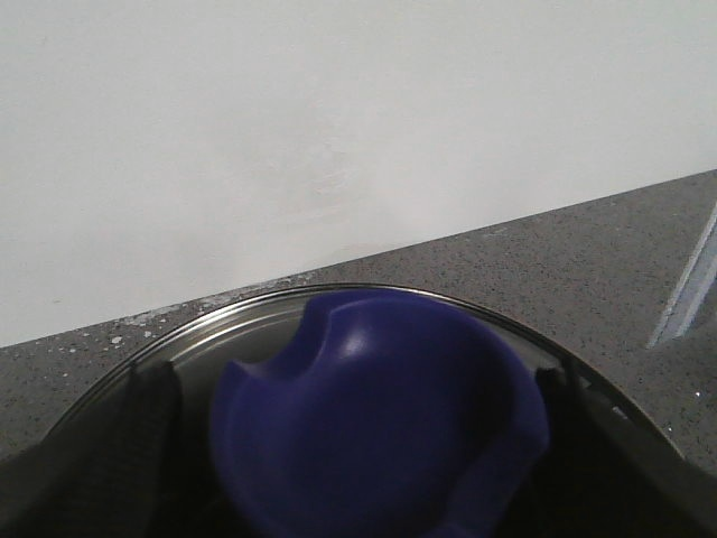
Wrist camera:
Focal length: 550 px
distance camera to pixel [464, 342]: 11.7 centimeters
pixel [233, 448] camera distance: 9.4 centimeters
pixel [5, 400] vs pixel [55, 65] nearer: pixel [55, 65]
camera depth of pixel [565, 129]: 44.8 centimeters
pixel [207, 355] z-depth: 17.4 centimeters
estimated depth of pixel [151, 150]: 31.8 centimeters
